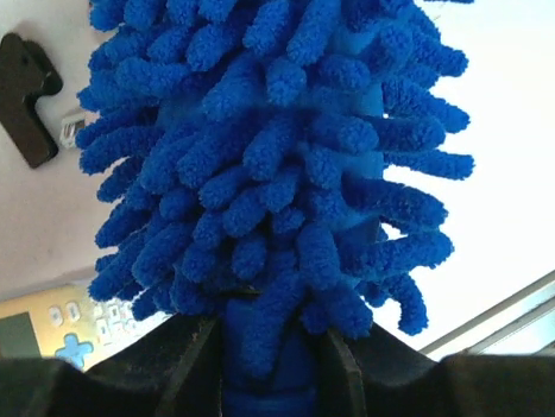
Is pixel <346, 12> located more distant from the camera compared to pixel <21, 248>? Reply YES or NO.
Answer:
NO
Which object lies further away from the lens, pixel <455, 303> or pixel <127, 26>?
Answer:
pixel <455, 303>
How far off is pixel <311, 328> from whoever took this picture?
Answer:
3.7 inches
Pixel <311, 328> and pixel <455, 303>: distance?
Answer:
10.2 inches
